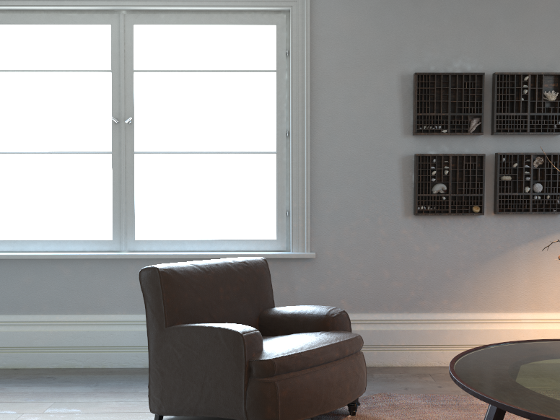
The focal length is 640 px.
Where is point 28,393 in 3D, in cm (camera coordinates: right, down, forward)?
(-146, 107, 374)

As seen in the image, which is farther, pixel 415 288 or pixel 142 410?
pixel 415 288

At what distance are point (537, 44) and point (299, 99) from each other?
1667mm

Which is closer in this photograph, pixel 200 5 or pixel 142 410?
pixel 142 410

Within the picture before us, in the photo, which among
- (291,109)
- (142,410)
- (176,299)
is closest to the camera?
(176,299)

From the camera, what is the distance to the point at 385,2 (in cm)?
435

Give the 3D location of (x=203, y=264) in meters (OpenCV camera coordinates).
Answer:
(-0.40, 0.29, 3.37)

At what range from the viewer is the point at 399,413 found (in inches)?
128

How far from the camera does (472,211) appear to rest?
4345mm

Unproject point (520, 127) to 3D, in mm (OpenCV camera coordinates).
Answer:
(1623, -557, 4291)

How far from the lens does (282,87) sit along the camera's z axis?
4.40 meters

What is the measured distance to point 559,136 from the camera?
4344 millimetres

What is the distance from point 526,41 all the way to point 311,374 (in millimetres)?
2860

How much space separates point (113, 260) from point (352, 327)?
169cm

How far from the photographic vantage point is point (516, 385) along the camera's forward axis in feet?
6.90

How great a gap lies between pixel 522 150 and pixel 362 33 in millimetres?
1350

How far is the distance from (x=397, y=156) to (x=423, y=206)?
0.38 m

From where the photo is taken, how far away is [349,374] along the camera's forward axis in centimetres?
301

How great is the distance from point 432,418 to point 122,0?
327 centimetres

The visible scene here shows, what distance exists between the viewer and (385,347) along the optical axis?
170 inches

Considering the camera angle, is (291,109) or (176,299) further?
(291,109)

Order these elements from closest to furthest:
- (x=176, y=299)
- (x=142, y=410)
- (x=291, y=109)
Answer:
(x=176, y=299)
(x=142, y=410)
(x=291, y=109)

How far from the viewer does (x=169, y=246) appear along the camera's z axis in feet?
14.5
